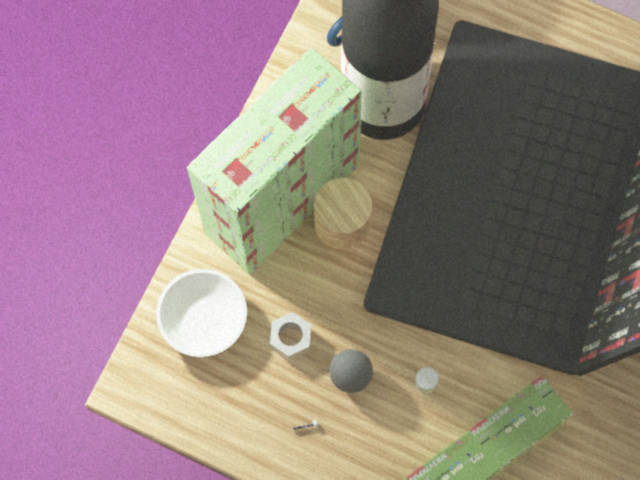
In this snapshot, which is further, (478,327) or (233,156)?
(478,327)

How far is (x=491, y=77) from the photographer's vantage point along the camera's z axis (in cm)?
169.3

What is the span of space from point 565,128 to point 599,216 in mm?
99

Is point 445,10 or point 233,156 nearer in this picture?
point 233,156

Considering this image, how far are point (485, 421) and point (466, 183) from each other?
251 mm

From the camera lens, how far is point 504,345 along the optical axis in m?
1.609

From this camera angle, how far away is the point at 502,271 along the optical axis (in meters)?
1.630

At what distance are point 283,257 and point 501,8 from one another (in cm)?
35.7

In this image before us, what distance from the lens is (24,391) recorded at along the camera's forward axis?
2.237 m

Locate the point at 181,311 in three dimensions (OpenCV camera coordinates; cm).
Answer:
(-13.8, 7.1, 163.1)

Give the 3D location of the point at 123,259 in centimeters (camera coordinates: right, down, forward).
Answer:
(-27.5, 2.7, 229.0)

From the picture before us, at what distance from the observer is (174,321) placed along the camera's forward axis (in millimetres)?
1625

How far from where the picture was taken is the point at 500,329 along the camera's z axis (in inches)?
63.53

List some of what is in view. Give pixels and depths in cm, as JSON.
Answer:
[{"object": "cylinder", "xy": [426, 380], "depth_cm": 158.8}, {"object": "bowl", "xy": [201, 312], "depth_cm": 163.1}]

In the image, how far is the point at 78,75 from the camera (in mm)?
2373

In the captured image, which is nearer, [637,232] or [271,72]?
[637,232]

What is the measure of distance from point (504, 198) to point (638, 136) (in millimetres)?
154

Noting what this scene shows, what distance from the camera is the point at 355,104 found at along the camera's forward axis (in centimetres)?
150.2
